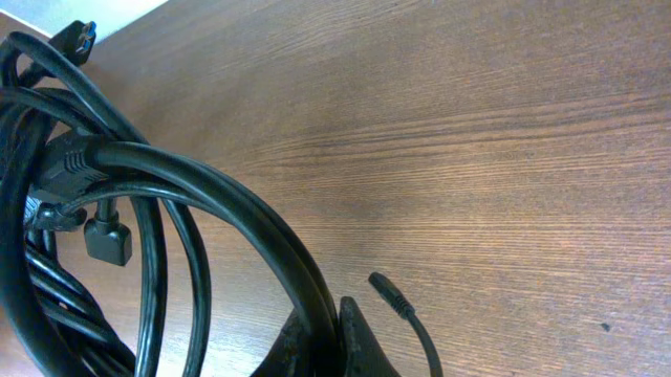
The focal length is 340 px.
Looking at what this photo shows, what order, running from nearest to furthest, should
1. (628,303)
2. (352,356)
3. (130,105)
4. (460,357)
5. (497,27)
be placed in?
(352,356) → (628,303) → (460,357) → (497,27) → (130,105)

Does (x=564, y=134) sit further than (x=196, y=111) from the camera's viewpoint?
No

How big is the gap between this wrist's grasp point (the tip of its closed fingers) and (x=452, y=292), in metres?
0.204

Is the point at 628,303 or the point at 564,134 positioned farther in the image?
the point at 564,134

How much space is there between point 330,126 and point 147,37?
1.848 feet

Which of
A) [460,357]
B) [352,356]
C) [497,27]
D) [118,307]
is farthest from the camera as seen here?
[118,307]

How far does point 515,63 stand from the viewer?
0.961 feet

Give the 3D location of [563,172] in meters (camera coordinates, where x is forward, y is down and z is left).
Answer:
(0.252, -0.012, -0.172)

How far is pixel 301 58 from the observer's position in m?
0.438

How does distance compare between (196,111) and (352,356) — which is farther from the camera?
(196,111)

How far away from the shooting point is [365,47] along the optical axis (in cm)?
38.6

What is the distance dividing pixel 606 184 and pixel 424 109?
0.156 m

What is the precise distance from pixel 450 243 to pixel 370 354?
0.776ft

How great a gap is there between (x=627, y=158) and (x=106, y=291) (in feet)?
2.131

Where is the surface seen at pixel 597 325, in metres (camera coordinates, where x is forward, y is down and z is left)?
(0.218, 0.089, -0.172)

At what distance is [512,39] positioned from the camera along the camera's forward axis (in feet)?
0.987

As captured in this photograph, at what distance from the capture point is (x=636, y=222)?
0.222m

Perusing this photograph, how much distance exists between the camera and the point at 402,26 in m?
0.368

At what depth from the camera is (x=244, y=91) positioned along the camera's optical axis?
481mm

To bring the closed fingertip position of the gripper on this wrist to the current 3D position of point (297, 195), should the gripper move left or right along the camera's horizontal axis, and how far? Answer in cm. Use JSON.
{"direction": "left", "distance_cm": 3.9}

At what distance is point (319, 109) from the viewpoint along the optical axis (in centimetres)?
39.6

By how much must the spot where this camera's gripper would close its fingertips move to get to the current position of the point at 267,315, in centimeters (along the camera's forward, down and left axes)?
(25.9, 9.8, 6.7)

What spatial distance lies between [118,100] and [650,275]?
831mm

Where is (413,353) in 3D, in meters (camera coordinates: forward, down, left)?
(0.271, 0.132, -0.065)

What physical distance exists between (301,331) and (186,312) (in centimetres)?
40.5

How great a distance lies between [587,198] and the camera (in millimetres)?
240

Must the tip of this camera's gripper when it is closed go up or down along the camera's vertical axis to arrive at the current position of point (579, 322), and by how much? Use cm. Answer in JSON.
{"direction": "down", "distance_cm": 5.4}
